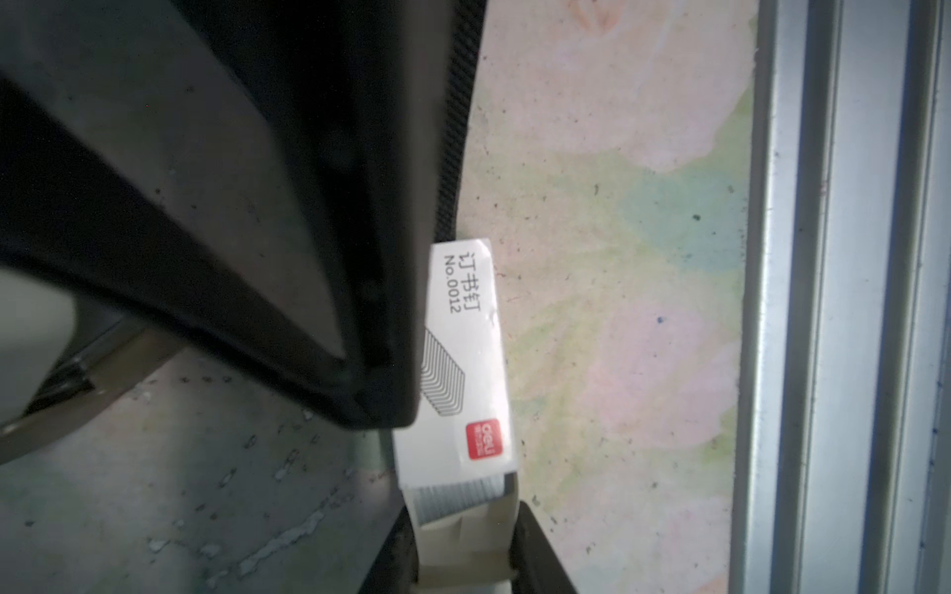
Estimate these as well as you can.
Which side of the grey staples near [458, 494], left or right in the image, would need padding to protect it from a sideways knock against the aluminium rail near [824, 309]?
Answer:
right
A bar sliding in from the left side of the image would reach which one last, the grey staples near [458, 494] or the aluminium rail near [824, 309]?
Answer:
the aluminium rail
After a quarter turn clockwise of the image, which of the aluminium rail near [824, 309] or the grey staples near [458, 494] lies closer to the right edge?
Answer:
the aluminium rail
